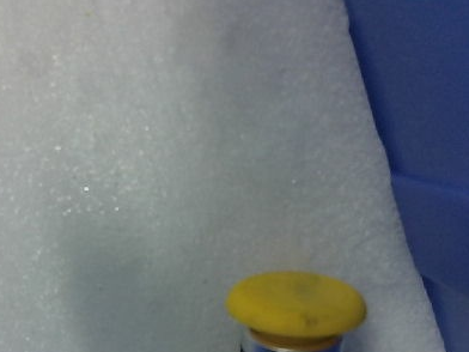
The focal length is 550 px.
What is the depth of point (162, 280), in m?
0.173
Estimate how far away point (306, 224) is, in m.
0.171
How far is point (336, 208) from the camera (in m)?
0.170
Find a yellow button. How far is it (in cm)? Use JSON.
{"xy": [284, 303], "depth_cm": 14.9}
